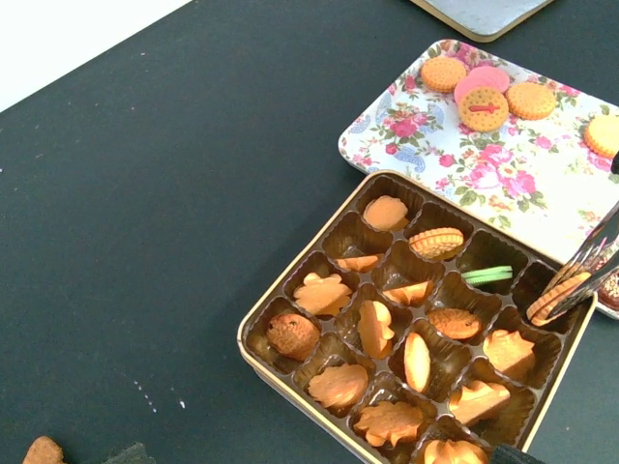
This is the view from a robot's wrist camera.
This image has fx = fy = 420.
How wide should I open the fingers to get around the round golden cookie at pixel (484, 105)?
(A) 5 centimetres (B) 10 centimetres
A
Measure the round orange cookie at pixel (608, 130) to the floral tray at pixel (520, 174), straight line.
(A) 3 centimetres (B) 10 centimetres (C) 19 centimetres (D) 6 centimetres
B
